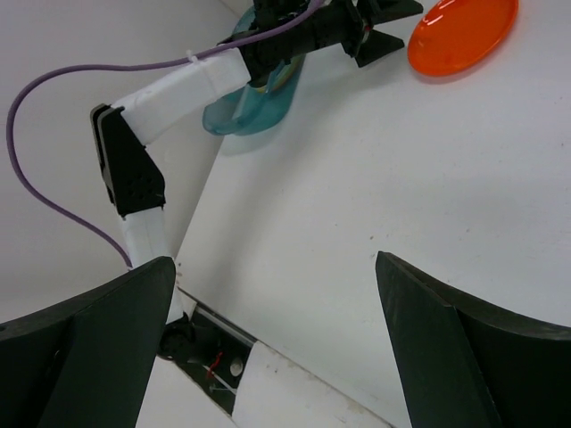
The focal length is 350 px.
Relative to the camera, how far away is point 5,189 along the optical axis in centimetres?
66.0

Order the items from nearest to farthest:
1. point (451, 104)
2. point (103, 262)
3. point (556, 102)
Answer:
point (556, 102) < point (451, 104) < point (103, 262)

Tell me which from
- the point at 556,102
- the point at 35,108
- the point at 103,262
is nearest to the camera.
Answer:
the point at 556,102

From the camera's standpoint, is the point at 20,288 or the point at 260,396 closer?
the point at 260,396

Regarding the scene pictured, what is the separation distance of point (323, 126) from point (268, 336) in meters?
0.383

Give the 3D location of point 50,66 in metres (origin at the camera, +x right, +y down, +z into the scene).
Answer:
(-0.469, -0.298, 0.691)

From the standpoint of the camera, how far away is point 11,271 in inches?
26.61

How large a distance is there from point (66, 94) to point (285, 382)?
2.283ft

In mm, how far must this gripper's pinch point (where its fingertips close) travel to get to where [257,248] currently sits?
516

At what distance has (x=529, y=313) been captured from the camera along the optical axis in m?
0.340

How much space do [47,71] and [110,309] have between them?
79.5cm

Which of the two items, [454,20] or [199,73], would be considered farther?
[454,20]

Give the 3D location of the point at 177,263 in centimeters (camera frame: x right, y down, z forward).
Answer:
(-26.5, 11.3, 84.9)

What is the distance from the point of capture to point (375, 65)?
609mm

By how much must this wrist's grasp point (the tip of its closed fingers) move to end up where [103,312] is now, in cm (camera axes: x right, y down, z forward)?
(-4.3, 0.6, -5.7)

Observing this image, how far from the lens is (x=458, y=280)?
39.6 cm

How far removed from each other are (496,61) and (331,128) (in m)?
0.267

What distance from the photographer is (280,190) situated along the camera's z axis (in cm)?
67.3

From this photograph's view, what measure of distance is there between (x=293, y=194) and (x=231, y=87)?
23.2 centimetres

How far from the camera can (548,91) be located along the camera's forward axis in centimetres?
39.8

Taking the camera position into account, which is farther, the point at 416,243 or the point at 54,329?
the point at 416,243

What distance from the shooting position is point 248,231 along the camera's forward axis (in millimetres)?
698

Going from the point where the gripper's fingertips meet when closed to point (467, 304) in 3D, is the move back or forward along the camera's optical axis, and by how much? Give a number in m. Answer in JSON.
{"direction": "back", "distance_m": 0.061}

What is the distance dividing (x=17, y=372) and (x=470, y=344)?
0.088m

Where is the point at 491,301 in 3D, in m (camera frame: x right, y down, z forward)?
(0.214, 0.089, 0.366)

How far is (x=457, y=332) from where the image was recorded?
7.8cm

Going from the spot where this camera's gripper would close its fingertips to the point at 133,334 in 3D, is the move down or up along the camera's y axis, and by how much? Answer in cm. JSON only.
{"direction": "down", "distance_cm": 1.8}
